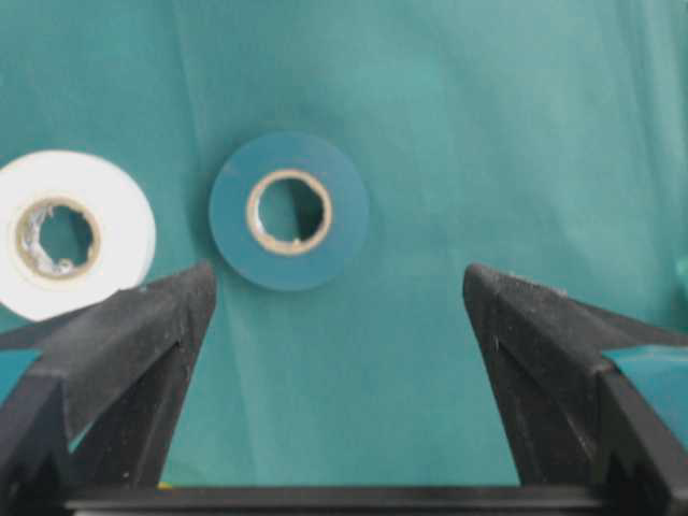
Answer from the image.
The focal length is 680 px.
(1) Estimate the camera's range to the green cloth at pixel (512,131). I need it in centimetres.
Solution: Approximately 32.4 cm.
(2) Looking at the picture, what's the actual width of the teal tape roll at pixel (275,263)? I need it in centimetres.
Solution: Approximately 7.1 cm.
(3) For the log: distance between the teal tape roll at pixel (275,263) and the green cloth at pixel (512,131)? I need it in centimetres.
Solution: Approximately 12.8 cm.
